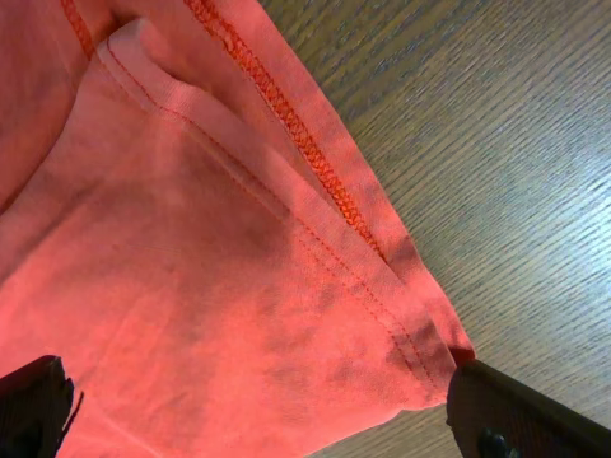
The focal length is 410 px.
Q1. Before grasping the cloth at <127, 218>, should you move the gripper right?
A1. no

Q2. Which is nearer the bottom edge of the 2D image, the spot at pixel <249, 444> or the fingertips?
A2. the spot at pixel <249, 444>

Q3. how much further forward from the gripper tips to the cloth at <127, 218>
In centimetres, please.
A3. 8.4 centimetres

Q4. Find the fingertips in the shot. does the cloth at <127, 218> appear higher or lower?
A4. higher

